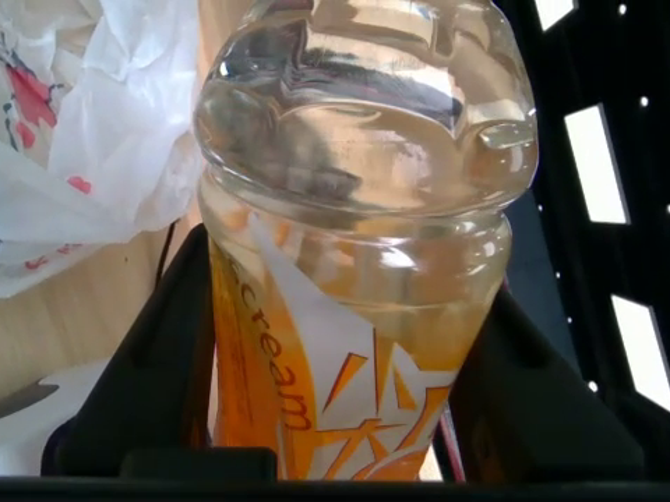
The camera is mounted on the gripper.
<question>How far is the spot at (20, 209) beyond the spot at (120, 402) as seen from the camera? Give it in metres. Digits only.</question>
<answer>0.098</answer>
<question>Distance between the spot at (173, 106) and the spot at (168, 212) please
Give it in metres. Digits only.</question>
<answer>0.099</answer>
<question>So which is further, the spot at (168, 212) or the spot at (603, 363)?</question>
<answer>spot at (603, 363)</answer>
<question>please estimate depth for the spot at (652, 165)
Give it in metres. Digits only.</question>
<answer>2.866</answer>
<question>I'm checking: the spot at (173, 106) further than 0.8 m from the camera?</question>
<answer>No</answer>
<question>What is the distance between the spot at (120, 402) and the spot at (624, 405), measured point to point? Give it in metres. Digits only.</question>
<answer>4.269</answer>
